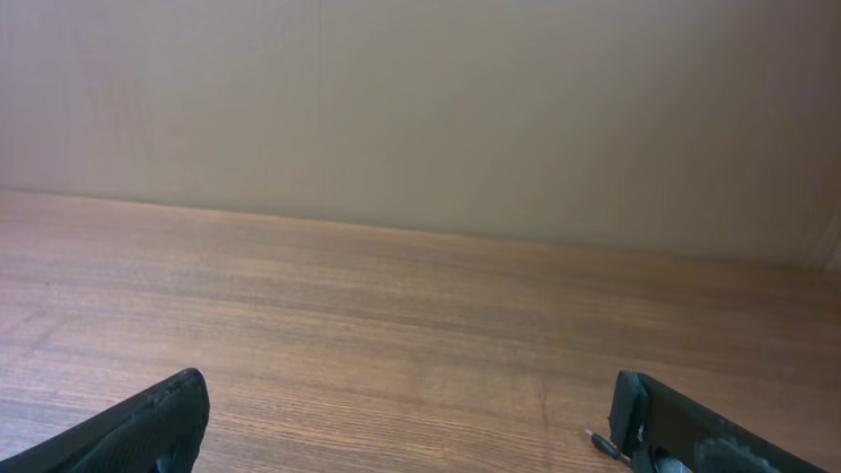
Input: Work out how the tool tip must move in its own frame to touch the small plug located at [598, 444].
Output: 132 mm to the right / 197 mm down / 147 mm forward
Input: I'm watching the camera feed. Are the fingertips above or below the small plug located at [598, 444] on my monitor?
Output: above
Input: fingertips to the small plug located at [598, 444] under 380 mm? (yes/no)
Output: yes
